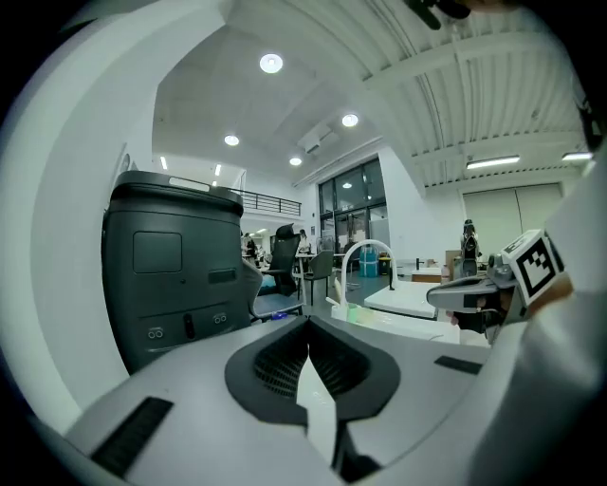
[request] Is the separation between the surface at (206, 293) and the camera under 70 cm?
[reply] Yes
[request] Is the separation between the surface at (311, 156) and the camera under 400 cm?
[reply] No
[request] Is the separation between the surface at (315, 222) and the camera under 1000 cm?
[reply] Yes
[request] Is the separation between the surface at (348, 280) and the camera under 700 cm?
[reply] Yes
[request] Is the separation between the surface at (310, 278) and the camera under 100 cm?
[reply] No
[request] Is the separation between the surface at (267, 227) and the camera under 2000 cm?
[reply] Yes
